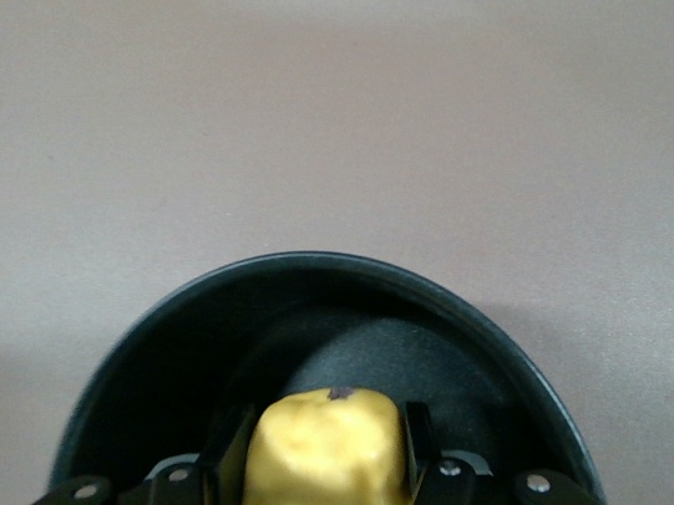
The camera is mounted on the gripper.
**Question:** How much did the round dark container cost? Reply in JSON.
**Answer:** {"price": null, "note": "can't tell from the photo"}

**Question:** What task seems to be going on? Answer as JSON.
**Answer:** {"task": "picking up a yellow object from a dark round container or placing it there"}

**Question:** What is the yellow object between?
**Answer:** The gripper's two black fingers

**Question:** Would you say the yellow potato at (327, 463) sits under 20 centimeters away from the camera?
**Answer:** yes

